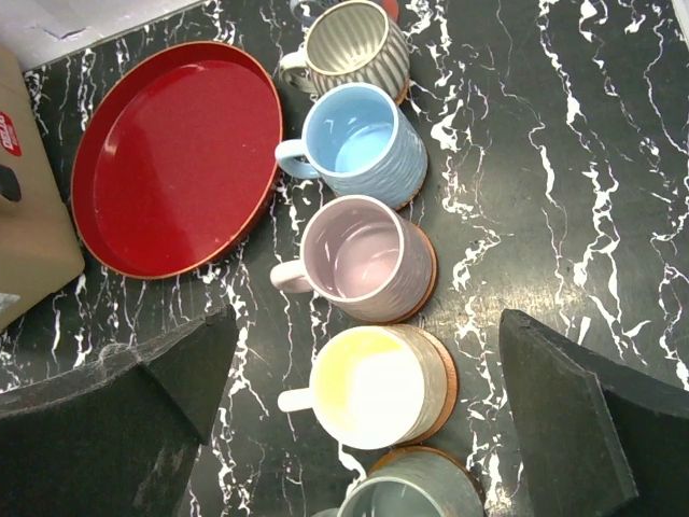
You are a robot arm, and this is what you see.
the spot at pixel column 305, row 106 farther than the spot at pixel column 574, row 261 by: 15.0 cm
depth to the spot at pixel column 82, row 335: 59.7 cm
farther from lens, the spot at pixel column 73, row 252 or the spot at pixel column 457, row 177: The spot at pixel column 73, row 252
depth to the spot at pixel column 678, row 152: 38.7 cm
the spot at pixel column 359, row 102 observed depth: 43.0 cm
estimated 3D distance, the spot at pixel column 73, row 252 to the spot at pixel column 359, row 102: 40.8 cm
